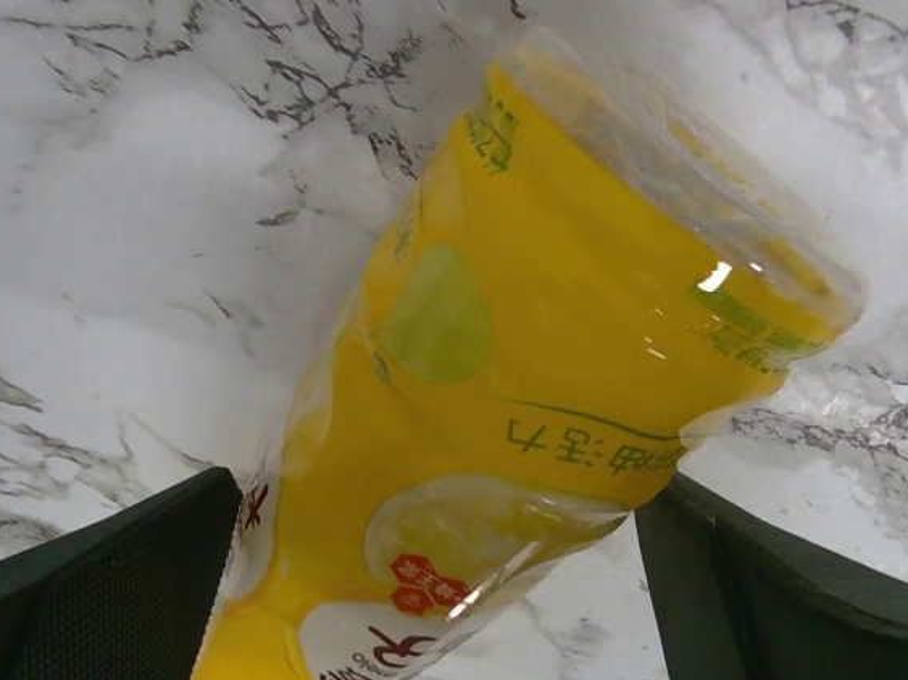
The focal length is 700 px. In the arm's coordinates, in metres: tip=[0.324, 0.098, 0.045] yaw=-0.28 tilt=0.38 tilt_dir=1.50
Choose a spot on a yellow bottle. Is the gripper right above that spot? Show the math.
Yellow bottle: at (573, 318)
Going straight down, the gripper lands at: (433, 482)
Offset right in the picture ≈ 0.024 m
Offset up in the picture ≈ 0.050 m
Picture right, in the arm's axes = (cos(yaw), sin(yaw)) = (cos(-0.28), sin(-0.28)) = (0.961, -0.276)
Picture up, in the arm's axes = (-sin(yaw), cos(yaw)) = (0.276, 0.961)
Move = offset right × picture right + offset up × picture up = 0.024 × (0.961, -0.276) + 0.050 × (0.276, 0.961) = (0.037, 0.041) m
New position = tip + move = (0.324, 0.098) + (0.037, 0.041) = (0.361, 0.139) m
Distance to move = √(0.037² + 0.041²) = 0.055 m
Lined up (within 0.02 m)? 0.055 ≥ 0.02, so no
